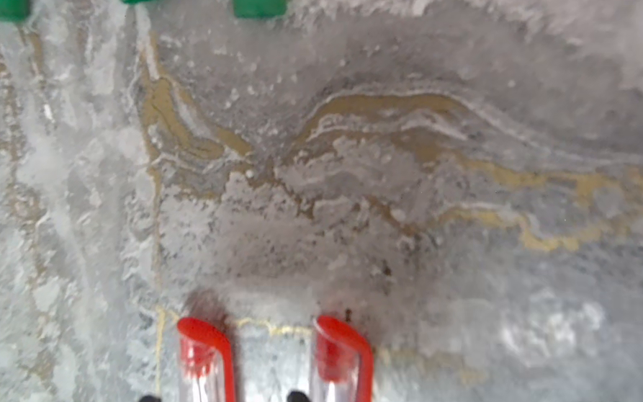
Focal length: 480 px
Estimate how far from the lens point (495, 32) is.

About 10.0 centimetres.

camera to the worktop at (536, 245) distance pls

About 10.9 centimetres.

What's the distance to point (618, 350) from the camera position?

About 11.3 centimetres.

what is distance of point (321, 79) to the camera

About 10.5 centimetres.

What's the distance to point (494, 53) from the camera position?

About 10.1 centimetres.

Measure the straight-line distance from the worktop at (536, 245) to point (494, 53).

About 3.7 centimetres.

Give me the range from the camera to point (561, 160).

About 10.5 centimetres.

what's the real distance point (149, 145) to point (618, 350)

About 10.8 centimetres.

